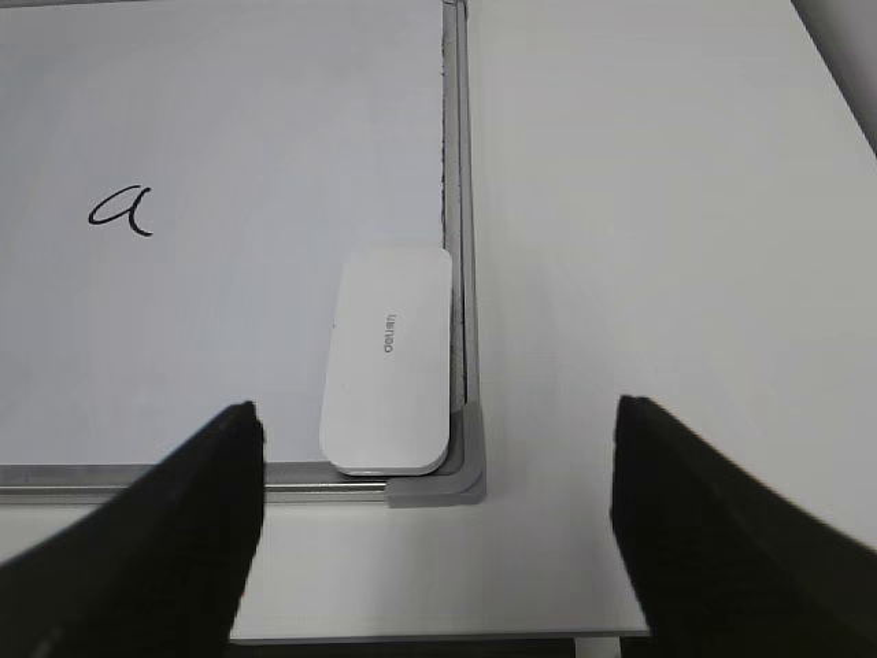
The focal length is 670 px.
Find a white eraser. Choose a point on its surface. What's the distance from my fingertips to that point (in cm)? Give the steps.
Where the fingertips would meet: pixel (435, 445), depth: about 12.1 cm
White eraser: pixel (385, 424), depth: about 33.3 cm
Ahead = object depth - fingertip depth = 33.3 - 12.1 = 21.2 cm
Right of the fingertips: about -2.7 cm
Down from the fingertips: about 3.4 cm
Distance = sqrt(ahead^2 + right^2 + down^2) = sqrt(21.2^2 + (-2.7)^2 + 3.4^2) = 21.6 cm
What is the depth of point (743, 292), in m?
0.400
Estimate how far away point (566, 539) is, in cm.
32.3
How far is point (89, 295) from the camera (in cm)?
41.7
